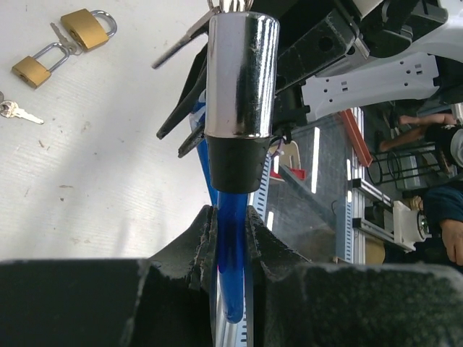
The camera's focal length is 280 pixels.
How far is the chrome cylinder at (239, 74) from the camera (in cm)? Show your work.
True size ≈ 2.6 cm
Edge pixels: (207, 73), (275, 77)
Size in the image = √((275 - 207)² + (77 - 73)²) = 68 px
Depth = focal length · true size / size in the image = 280 · 2.6 / 68 = 10.7 cm
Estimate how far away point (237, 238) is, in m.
0.123
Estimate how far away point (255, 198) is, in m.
0.571
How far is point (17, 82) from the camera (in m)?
0.330
